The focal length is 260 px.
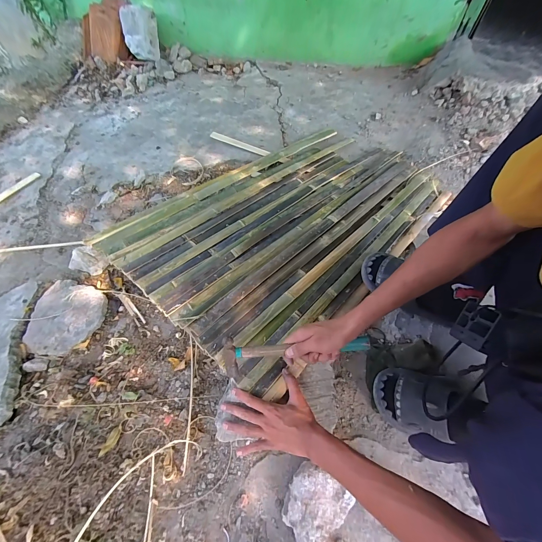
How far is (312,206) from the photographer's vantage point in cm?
83.5

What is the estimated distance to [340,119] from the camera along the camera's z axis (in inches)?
47.33

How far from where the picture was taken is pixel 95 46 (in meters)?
1.68

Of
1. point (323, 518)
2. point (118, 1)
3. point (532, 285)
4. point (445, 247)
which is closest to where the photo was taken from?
point (445, 247)

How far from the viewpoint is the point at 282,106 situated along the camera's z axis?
1286 mm

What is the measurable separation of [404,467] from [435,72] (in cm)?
157.9

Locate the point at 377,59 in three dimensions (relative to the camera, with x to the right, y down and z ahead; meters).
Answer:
(0.563, -1.115, 1.347)

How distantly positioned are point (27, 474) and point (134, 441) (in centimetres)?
17.8

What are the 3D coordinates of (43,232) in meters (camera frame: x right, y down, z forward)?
(-0.832, -0.141, 0.933)

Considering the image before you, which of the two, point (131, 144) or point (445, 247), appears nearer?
point (445, 247)

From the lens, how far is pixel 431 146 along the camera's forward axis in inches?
40.56

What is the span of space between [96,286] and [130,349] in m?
0.25

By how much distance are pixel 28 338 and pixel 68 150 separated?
100.3cm

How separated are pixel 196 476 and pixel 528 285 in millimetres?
796

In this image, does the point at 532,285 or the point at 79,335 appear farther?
the point at 79,335

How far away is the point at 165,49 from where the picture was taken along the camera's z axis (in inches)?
64.51

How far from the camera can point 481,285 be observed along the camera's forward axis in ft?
1.85

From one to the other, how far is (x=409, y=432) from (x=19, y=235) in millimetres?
1362

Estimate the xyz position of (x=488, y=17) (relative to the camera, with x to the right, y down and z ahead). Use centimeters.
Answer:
(113.4, -132.2, 133.0)

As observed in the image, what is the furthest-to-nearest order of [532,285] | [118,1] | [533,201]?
[118,1] → [532,285] → [533,201]

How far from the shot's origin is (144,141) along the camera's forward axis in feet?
3.88

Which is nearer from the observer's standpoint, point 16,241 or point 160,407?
point 160,407

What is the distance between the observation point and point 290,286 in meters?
0.68
